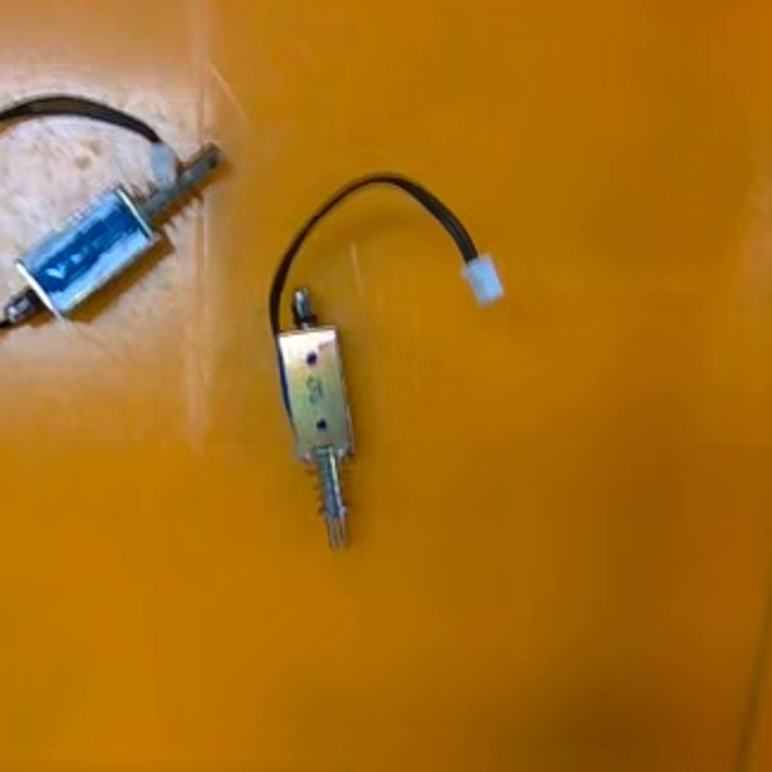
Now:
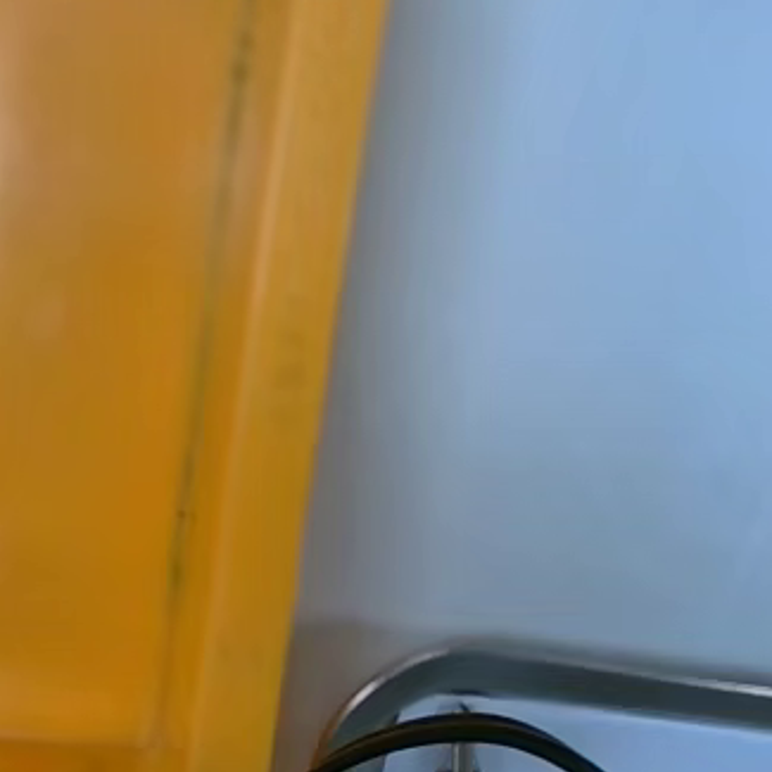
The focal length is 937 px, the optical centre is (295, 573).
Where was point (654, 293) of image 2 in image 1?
out of view
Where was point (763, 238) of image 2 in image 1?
out of view
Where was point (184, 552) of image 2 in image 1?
out of view
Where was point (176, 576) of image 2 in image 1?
out of view
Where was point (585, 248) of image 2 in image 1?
out of view
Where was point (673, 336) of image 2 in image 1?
out of view
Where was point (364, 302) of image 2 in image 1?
out of view
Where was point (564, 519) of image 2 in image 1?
out of view
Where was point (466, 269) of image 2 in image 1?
out of view
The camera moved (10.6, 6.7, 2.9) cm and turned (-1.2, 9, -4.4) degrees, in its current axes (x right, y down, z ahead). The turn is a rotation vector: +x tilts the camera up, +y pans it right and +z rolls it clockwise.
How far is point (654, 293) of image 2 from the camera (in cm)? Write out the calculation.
Match in image 1: out of view, so can't triangulate
Depth by eye ≈ 24.3 cm
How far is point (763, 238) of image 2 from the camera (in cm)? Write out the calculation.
Match in image 1: out of view, so can't triangulate
Depth by eye ≈ 24.2 cm
